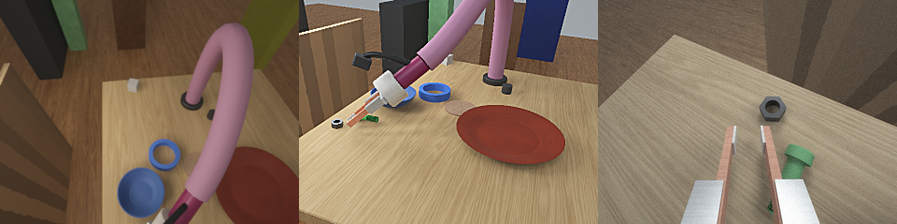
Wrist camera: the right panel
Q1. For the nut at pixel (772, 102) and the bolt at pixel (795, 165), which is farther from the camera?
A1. The nut.

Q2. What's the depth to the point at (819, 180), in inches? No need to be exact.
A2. 5 in.

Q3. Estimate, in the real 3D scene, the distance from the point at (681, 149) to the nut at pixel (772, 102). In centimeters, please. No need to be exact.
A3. 12 cm.

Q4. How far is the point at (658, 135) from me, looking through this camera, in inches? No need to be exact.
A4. 7 in.

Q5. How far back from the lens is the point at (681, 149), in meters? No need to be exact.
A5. 0.17 m.

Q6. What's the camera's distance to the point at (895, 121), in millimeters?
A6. 528 mm.

